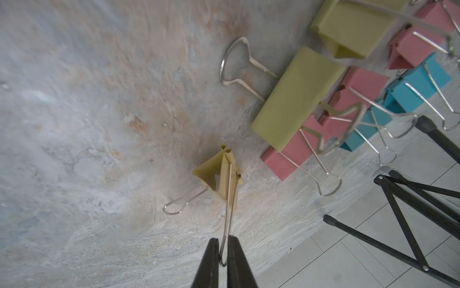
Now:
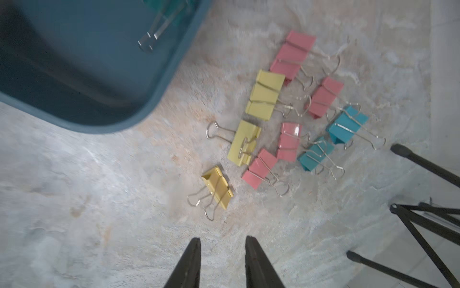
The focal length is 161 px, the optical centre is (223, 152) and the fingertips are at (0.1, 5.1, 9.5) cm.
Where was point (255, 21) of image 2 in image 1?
out of view
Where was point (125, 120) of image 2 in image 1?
out of view
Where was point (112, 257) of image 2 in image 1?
out of view
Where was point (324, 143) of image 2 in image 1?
[381, 109]
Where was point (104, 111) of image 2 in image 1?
out of view
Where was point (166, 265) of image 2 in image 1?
[132, 277]
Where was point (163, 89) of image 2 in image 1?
out of view
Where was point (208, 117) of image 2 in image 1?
[232, 20]
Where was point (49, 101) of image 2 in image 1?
out of view
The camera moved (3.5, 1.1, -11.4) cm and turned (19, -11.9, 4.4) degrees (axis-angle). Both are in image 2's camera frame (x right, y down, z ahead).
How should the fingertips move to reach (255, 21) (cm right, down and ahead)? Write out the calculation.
In image 1: out of view, so can't triangulate
Depth by eye ≈ 18.3 cm
Right of the camera ≈ 3.7 cm
Down from the camera ≈ -13.8 cm
From the fingertips = (right, down, depth) - fingertips = (3.7, -13.8, 18.3) - (0.1, 5.1, 9.5) = (3.6, -18.9, 8.8) cm
Between the fingers? no
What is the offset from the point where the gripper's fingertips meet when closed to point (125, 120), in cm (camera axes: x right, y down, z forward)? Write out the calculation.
In image 1: out of view, so can't triangulate
Depth by eye ≈ 13.1 cm
Right of the camera ≈ -7.9 cm
Down from the camera ≈ -2.4 cm
From the fingertips = (right, down, depth) - fingertips = (-7.9, -2.4, 13.1) - (0.1, 5.1, 9.5) = (-8.0, -7.5, 3.6) cm
Between the fingers? no
